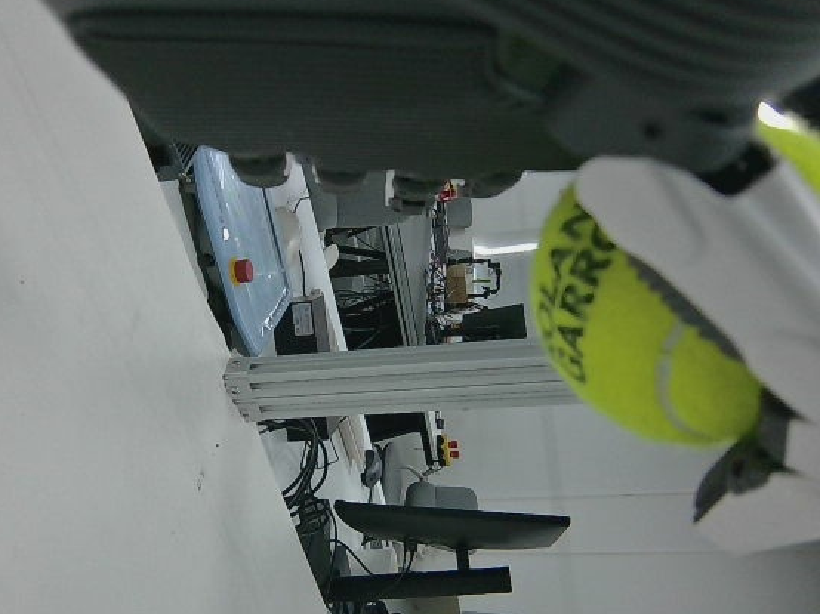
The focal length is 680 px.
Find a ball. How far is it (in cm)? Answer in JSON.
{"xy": [634, 358], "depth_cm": 18.6}
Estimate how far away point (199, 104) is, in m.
0.089
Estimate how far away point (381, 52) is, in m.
0.081
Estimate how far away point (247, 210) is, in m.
1.001
